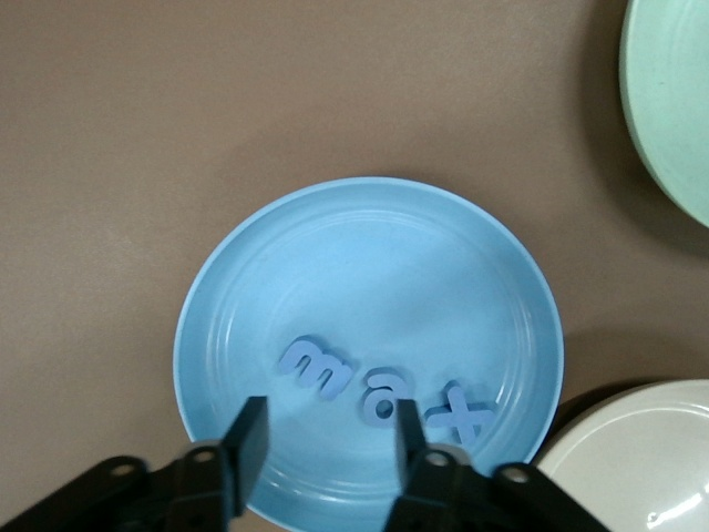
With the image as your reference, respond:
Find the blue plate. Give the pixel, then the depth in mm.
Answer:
[366,245], 223 mm

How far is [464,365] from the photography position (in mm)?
239

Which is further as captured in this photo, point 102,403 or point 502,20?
point 102,403

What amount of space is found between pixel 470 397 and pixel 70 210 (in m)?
0.238

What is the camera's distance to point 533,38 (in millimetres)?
213

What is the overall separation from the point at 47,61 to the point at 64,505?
0.211 m

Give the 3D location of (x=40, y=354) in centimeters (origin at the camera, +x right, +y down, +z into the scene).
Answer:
(-17.6, 4.6, 23.6)

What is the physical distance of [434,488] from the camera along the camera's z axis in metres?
0.102

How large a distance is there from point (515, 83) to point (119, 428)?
0.944 feet

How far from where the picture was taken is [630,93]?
0.199 meters

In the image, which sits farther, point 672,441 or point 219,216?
point 672,441

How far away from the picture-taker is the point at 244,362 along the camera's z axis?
9.19 inches

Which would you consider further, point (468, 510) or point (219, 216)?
point (219, 216)

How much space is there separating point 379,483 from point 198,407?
112mm

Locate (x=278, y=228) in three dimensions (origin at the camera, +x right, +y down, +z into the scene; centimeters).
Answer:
(-3.9, -2.1, 21.2)

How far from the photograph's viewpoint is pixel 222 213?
225 mm

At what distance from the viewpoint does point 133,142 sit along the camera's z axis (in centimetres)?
21.7

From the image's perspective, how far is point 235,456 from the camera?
12.3 cm
